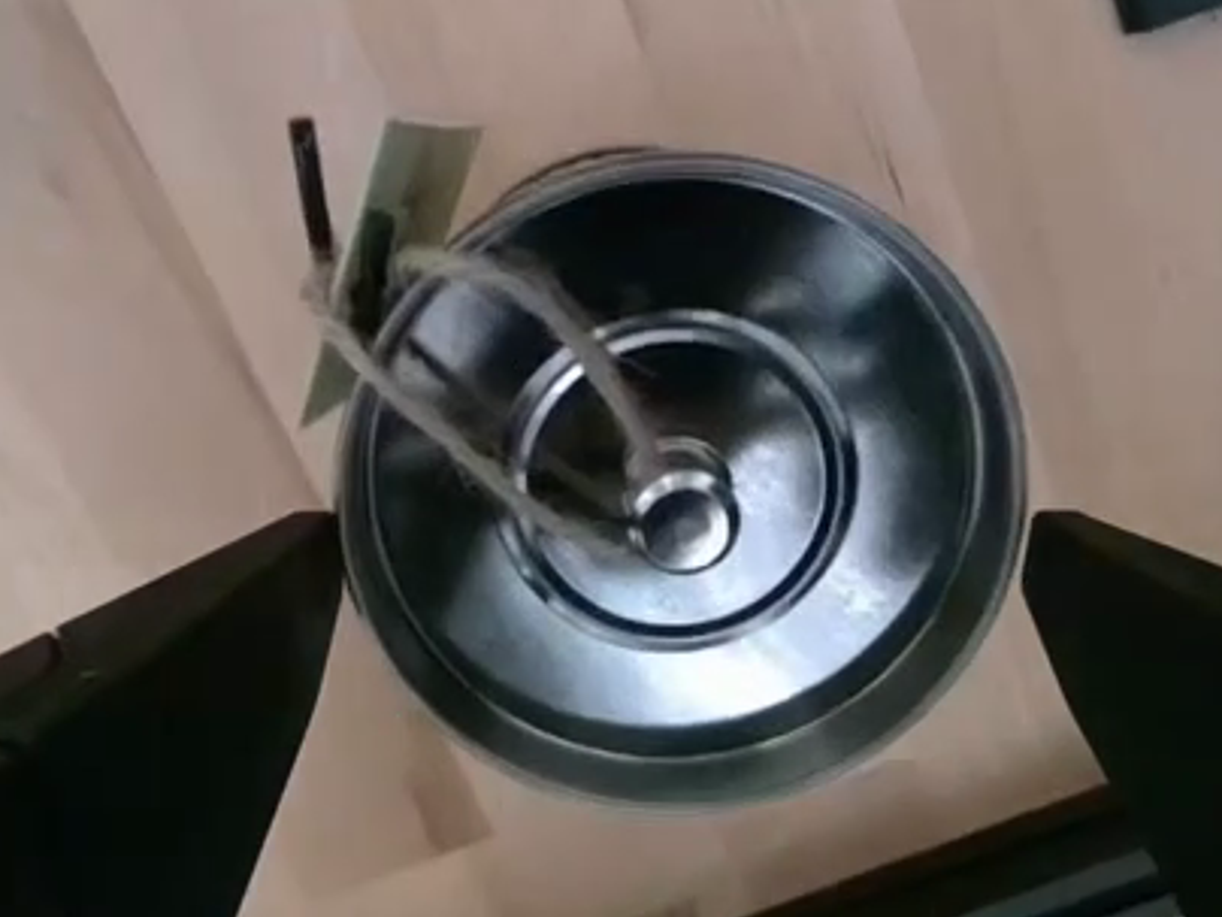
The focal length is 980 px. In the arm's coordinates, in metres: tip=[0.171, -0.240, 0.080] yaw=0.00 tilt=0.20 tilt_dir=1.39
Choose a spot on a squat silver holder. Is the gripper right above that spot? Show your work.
Squat silver holder: pixel (673, 479)
Where the gripper would land: (694, 564)
Offset right in the picture ≈ -0.003 m
Offset up in the picture ≈ 0.011 m
Picture right, in the arm's axes = (cos(yaw), sin(yaw)) = (cos(0.00), sin(0.00)) = (1.000, 0.000)
Picture up, in the arm's axes = (-sin(yaw), cos(yaw)) = (0.000, 1.000)
Move = offset right * picture right + offset up * picture up = -0.003 * (1.000, 0.000) + 0.011 * (0.000, 1.000) = (-0.003, 0.011) m
Goal = tip + move = (0.171, -0.240) + (-0.003, 0.011) = (0.168, -0.229) m
Length of the move = sqrt((-0.003)^2 + 0.011^2) = 0.011 m
Lined up (within 0.02 m)? 0.011 < 0.02, so yes
